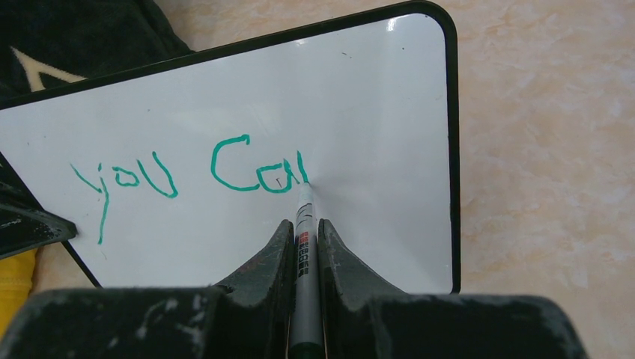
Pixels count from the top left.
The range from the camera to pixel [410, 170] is 19.1 cm.
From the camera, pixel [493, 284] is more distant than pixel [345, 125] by 9.2 cm.
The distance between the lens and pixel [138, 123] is 19.6 cm.
